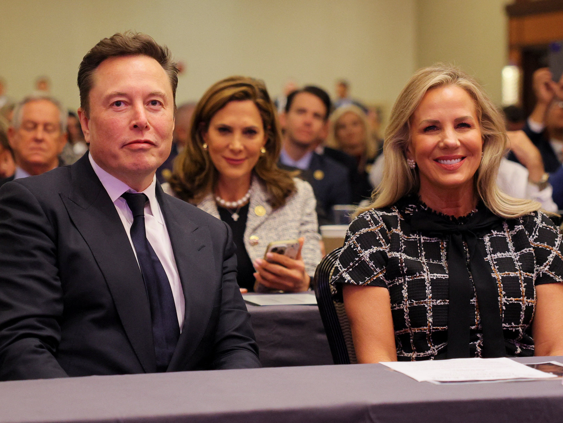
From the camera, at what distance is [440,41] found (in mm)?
11680

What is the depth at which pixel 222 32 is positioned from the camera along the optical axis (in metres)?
11.9

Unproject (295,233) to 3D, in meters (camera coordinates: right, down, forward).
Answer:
(0.06, 0.10, 3.09)

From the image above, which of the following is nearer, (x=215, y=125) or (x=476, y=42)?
(x=215, y=125)

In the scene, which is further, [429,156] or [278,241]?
[278,241]

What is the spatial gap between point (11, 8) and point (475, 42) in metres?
7.65

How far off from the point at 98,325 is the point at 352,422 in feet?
2.40

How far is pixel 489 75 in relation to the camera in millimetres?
10352

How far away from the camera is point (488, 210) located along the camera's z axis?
2.07m

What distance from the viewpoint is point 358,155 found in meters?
7.02

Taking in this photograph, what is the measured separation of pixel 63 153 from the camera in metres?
4.08

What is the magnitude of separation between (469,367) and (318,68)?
1144cm

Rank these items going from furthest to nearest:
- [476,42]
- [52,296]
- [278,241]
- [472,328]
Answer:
1. [476,42]
2. [278,241]
3. [472,328]
4. [52,296]

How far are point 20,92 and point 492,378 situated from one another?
11.2 m

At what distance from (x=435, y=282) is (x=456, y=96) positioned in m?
0.58

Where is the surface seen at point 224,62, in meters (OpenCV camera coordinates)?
(-1.02, -2.68, 11.90)

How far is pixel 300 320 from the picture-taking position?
2244mm

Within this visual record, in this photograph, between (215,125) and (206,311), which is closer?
(206,311)

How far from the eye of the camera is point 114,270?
1548 millimetres

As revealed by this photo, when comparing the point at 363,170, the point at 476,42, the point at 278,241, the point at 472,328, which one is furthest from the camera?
the point at 476,42

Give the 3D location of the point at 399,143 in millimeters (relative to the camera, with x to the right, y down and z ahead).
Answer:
(378, -219, 2119)

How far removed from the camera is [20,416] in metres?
0.95

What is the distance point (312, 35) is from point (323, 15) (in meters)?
0.42
